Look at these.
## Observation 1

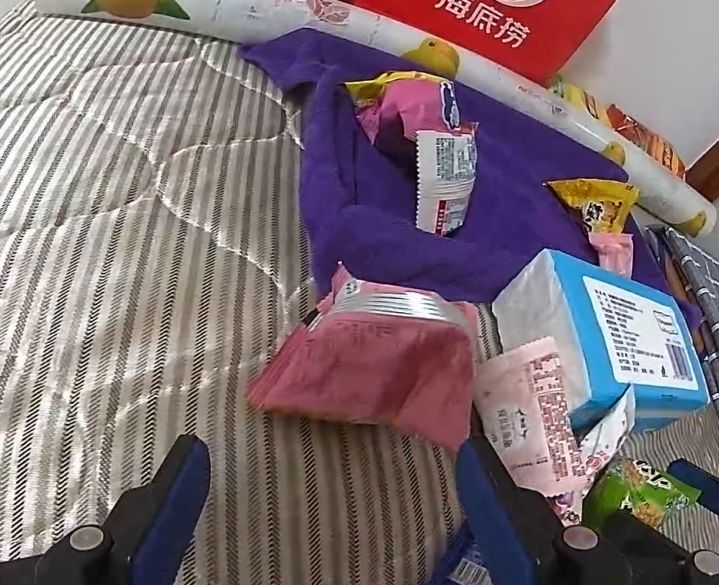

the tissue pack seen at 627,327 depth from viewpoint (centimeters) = 23.7
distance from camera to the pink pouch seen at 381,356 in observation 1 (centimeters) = 18.0
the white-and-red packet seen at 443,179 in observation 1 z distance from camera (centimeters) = 25.3
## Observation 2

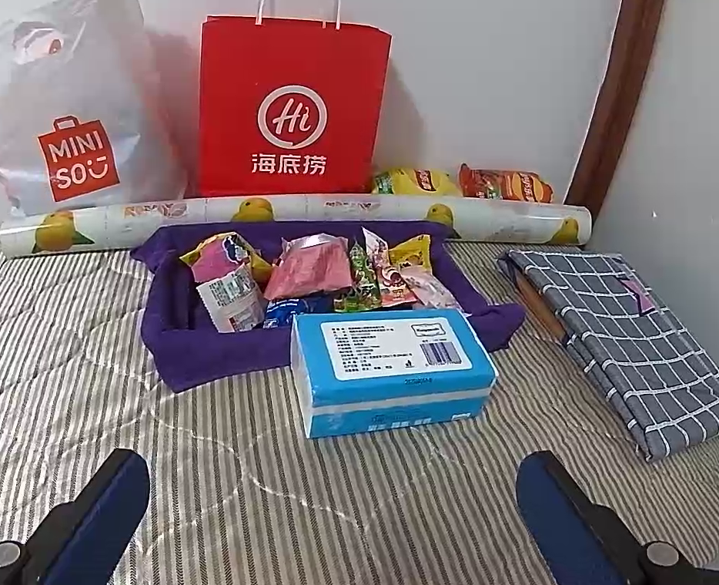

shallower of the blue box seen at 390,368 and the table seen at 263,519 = table
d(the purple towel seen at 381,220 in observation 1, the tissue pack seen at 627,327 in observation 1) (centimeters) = 15.2
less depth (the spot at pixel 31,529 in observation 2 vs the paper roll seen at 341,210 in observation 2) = spot at pixel 31,529 in observation 2
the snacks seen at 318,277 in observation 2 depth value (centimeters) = 45.5
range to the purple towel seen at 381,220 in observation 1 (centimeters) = 22.2
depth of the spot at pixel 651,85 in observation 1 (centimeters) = 56.2
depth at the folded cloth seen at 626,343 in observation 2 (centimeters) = 49.5
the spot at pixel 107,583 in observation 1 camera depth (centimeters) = 6.0
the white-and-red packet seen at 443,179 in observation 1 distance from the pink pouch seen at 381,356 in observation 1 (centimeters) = 12.0
